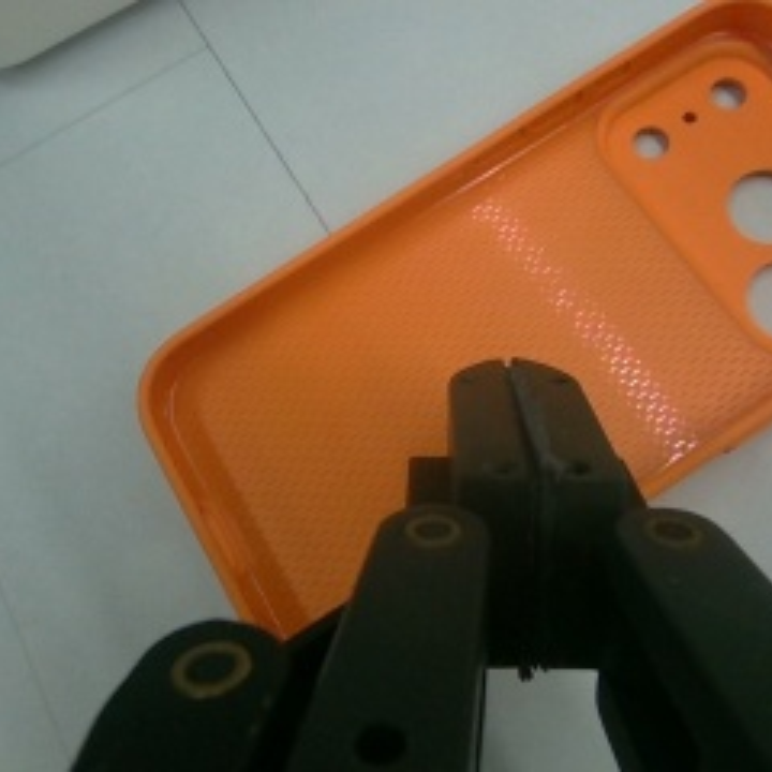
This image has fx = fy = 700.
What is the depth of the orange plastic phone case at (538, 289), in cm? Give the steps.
Actual size ≈ 7.6 cm
Endpoints: (457, 160), (663, 487)
Apparent size = √((663 − 457)² + (487 − 160)²) = 386 px
Depth = focal length × actual size ÷ apparent size = 700 × 7.6 ÷ 386 = 13.8 cm
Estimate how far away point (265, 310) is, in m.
0.141
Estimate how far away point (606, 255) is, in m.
0.142
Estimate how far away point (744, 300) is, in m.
0.138
